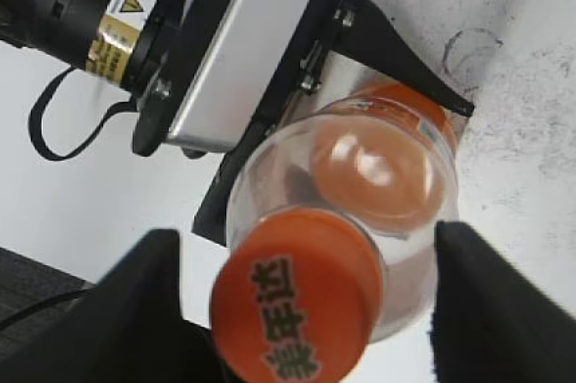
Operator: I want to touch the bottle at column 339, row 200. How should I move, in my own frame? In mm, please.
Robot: 8 mm to the right, 1 mm up, 28 mm forward.
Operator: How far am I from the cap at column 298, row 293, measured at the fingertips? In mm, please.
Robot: Approximately 16 mm.
